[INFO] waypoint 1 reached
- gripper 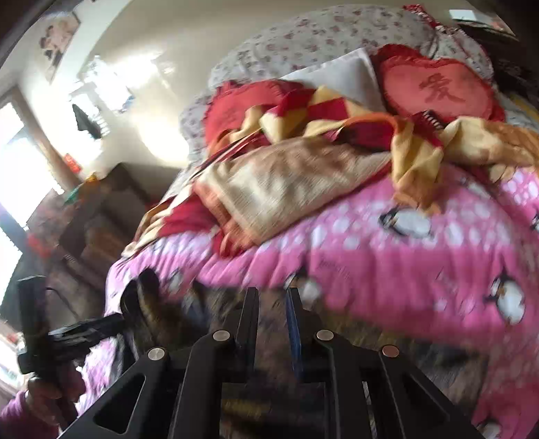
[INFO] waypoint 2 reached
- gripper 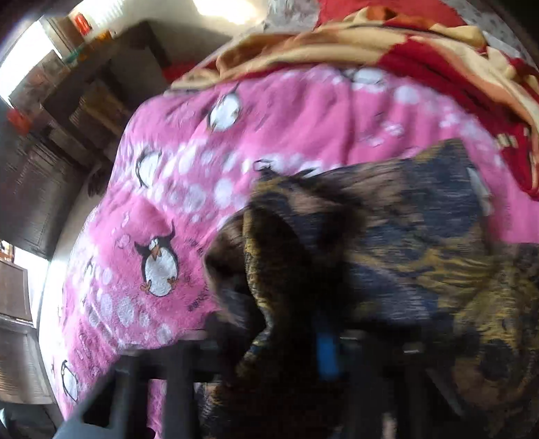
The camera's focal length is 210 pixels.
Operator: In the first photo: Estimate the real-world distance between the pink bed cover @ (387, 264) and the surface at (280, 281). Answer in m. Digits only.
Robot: 0.096
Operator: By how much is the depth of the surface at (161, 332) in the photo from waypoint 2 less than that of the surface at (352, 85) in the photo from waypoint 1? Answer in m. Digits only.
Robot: 0.356
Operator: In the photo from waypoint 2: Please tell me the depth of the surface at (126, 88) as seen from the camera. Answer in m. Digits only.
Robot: 1.142
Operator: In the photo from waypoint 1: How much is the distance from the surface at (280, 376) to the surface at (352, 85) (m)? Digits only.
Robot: 0.645
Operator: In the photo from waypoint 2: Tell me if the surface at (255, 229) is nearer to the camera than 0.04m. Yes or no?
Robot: No.
